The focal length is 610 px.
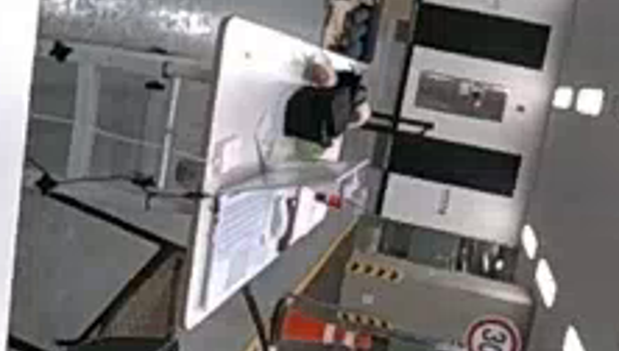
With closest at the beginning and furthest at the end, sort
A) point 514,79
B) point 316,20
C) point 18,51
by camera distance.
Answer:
point 18,51 < point 316,20 < point 514,79

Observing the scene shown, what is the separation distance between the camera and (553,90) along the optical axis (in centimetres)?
892.4

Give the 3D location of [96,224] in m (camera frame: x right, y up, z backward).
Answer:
(-0.698, -0.162, -2.148)

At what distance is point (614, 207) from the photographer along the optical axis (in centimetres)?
503.1

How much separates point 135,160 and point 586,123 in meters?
5.782

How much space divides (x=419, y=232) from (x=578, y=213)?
3462 millimetres

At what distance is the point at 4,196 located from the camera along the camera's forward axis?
0.559 m

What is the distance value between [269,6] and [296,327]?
103.30 inches

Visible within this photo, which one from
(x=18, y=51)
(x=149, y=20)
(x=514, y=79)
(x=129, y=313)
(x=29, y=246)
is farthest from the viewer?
(x=514, y=79)

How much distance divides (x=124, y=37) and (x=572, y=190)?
5.890 meters

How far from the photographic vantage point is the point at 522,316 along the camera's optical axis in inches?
285.97

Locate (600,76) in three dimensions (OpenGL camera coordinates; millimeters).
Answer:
(3275, 1118, -6369)

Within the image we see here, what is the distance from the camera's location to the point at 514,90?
356.00 inches

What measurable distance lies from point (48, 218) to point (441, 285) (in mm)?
6100

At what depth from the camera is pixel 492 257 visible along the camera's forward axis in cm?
923.3

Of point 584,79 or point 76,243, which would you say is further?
point 584,79

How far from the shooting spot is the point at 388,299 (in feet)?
24.579

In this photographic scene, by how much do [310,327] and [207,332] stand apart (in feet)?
4.144

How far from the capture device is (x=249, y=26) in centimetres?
119.1

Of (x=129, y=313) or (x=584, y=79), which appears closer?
(x=129, y=313)

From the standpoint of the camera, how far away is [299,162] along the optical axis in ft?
5.194

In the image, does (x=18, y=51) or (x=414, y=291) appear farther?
(x=414, y=291)

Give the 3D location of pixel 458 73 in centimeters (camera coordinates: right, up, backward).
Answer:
(233.4, 159.2, -917.2)
